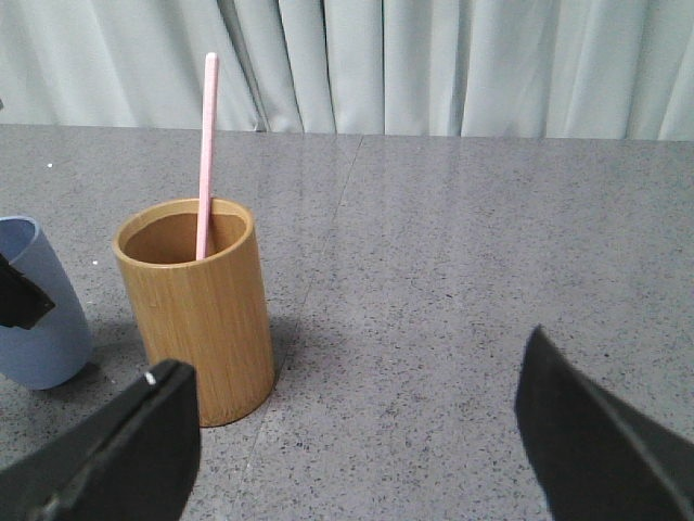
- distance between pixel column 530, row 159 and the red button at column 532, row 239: Not in the image
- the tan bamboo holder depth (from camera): 306 millimeters
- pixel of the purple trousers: Not in frame
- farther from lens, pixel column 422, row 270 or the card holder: No card holder visible
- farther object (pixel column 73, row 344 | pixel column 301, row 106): Pixel column 301, row 106
